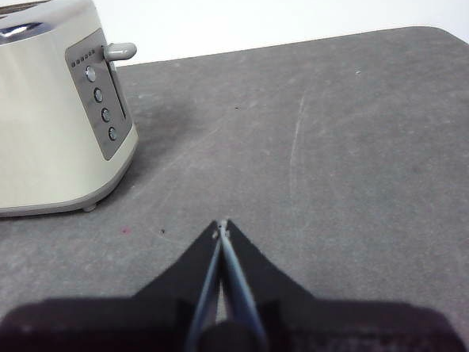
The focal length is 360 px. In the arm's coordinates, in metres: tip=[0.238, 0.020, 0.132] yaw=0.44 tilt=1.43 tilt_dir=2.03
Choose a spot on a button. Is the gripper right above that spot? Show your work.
Button: pixel (90, 74)
Going straight down, the gripper lands: below the picture
Gap right in the picture ≈ -0.123 m
Gap up in the picture ≈ 0.236 m
Picture right, in the arm's axes = (cos(yaw), sin(yaw)) = (cos(0.44), sin(0.44)) = (0.905, 0.426)
Picture up, in the arm's axes = (-sin(yaw), cos(yaw)) = (-0.426, 0.905)
Move = gap right × picture right + gap up × picture up = -0.123 × (0.905, 0.426) + 0.236 × (-0.426, 0.905) = (-0.212, 0.161) m
New position = tip + move = (0.238, 0.020) + (-0.212, 0.161) = (0.026, 0.181) m
Length of the move = √((-0.212)² + 0.161²) = 0.266 m
Lined up (within 0.02 m)? 0.266 ≥ 0.02, so no
